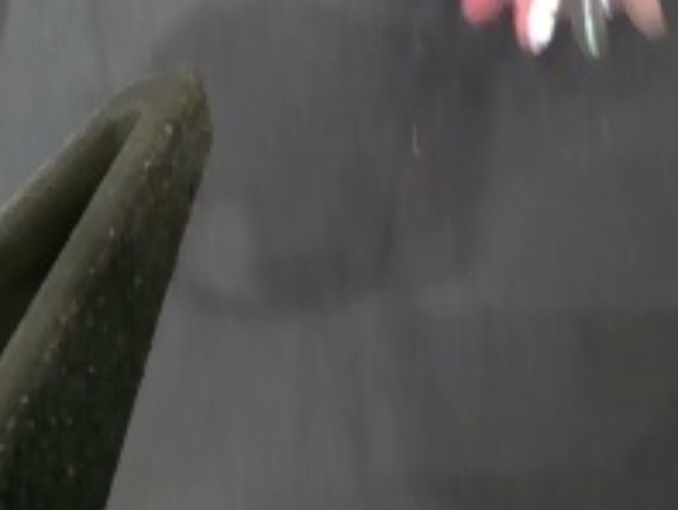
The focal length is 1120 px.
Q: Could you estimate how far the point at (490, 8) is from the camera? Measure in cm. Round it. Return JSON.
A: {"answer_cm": 14}
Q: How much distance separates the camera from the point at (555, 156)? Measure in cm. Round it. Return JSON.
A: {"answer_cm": 18}
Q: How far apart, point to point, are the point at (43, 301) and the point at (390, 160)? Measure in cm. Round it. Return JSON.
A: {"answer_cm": 10}
